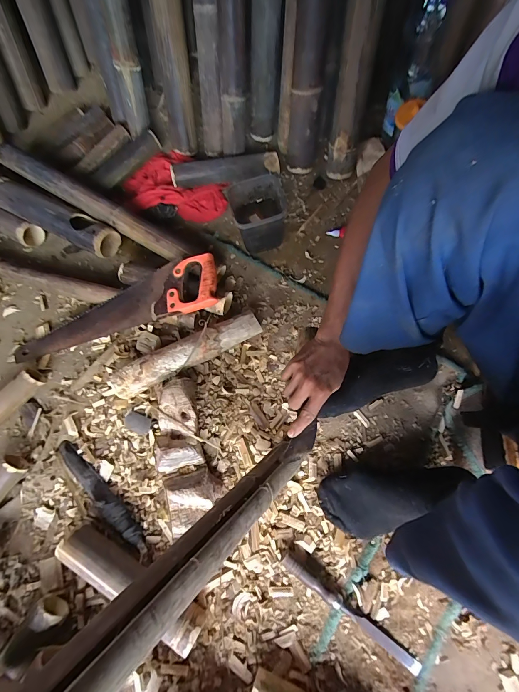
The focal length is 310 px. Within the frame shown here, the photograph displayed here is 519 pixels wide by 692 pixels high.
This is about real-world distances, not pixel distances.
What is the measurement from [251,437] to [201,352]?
0.191m

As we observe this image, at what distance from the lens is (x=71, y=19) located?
90.4cm

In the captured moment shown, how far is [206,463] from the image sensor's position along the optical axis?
582 mm

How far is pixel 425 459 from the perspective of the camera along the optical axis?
56.3 cm

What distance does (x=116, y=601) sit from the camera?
296 millimetres

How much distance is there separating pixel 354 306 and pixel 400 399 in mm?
314

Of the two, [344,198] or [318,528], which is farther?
[344,198]

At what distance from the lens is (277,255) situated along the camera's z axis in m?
0.742

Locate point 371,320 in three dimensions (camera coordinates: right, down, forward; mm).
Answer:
(137, -32, 384)

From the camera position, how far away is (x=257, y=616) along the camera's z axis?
1.670 feet

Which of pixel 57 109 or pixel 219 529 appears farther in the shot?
pixel 57 109

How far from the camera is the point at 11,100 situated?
35.61 inches

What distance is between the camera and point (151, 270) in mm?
693

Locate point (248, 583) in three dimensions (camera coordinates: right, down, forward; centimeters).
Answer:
(-1.8, 39.7, 52.4)

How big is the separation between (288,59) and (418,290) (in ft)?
2.184

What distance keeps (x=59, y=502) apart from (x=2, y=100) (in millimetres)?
1090

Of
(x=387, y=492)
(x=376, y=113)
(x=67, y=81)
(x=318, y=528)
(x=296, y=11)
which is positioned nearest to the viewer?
(x=387, y=492)

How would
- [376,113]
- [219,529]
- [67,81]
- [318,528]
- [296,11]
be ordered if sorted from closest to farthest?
[219,529]
[318,528]
[296,11]
[376,113]
[67,81]

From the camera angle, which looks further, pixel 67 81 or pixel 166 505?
pixel 67 81

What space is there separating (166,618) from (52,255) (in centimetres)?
82.4

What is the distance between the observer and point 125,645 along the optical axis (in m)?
0.269

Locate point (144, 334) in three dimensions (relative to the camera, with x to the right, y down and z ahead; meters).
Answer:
(-0.255, -0.025, 0.697)

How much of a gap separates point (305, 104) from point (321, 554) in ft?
2.912
